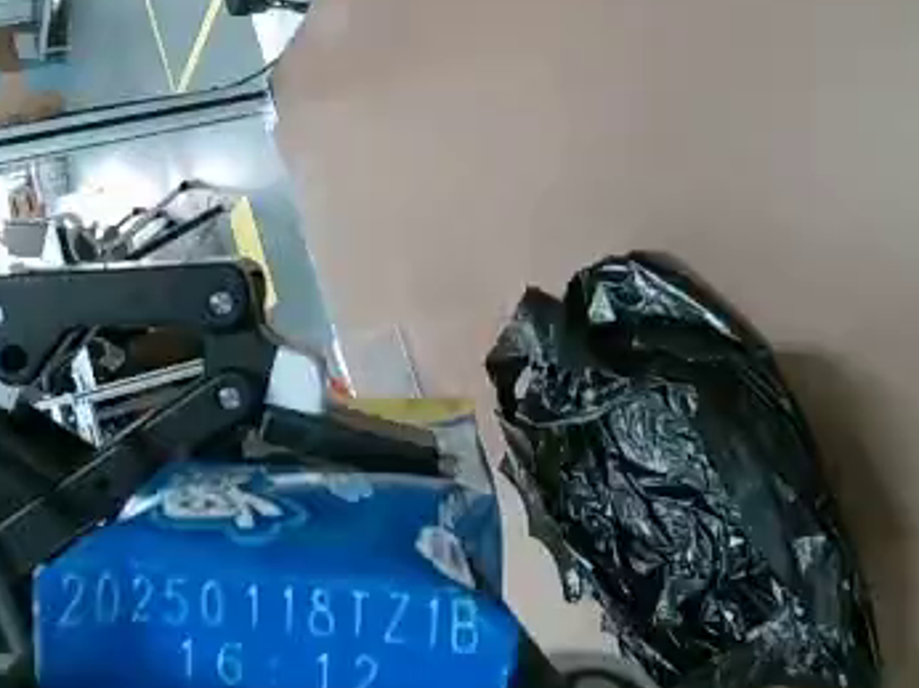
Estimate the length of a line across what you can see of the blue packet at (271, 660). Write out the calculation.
True size ~ 5.5 cm
Opposite edges: (38, 660), (513, 660)
Size in the image = 513 - 38 = 475 px
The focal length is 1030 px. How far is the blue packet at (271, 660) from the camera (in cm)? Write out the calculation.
Depth = focal length * true size / size in the image = 1030 * 5.5 / 475 = 11.9 cm
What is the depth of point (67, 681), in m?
0.118
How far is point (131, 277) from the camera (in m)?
0.204
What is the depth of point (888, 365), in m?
0.590
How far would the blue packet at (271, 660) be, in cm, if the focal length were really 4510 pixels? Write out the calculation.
Depth = focal length * true size / size in the image = 4510 * 5.5 / 475 = 52.2 cm
